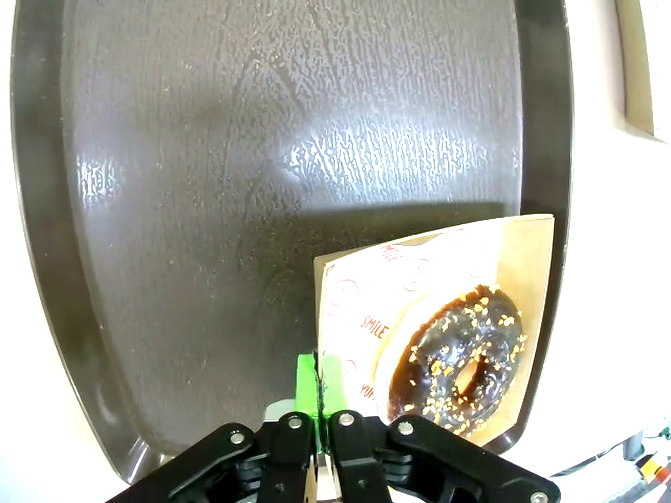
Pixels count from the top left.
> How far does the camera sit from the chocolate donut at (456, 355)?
about 0.177 meters
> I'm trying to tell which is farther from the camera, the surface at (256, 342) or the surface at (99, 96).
the surface at (256, 342)
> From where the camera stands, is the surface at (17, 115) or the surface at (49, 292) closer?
the surface at (17, 115)
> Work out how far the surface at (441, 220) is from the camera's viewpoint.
about 0.198 meters
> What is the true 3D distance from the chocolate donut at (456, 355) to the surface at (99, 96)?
about 0.223 meters
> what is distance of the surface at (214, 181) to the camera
about 0.178 meters
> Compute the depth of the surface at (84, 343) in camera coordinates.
about 0.190 meters
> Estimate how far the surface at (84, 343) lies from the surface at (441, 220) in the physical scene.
about 0.218 meters
